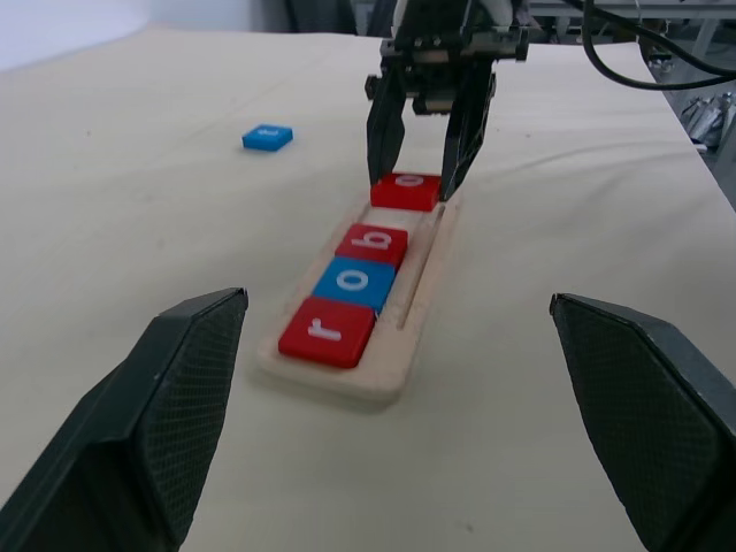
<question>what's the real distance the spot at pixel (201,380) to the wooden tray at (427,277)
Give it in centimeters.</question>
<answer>16.9 cm.</answer>
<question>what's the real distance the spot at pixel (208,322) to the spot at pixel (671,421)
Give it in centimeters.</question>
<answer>7.4 cm.</answer>
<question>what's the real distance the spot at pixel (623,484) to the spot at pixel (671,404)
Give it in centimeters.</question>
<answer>1.9 cm.</answer>
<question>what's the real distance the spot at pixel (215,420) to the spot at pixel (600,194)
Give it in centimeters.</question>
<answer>31.3 cm.</answer>
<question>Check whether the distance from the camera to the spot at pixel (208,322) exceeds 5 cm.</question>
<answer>Yes.</answer>
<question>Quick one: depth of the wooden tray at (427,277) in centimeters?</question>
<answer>23.3 cm.</answer>
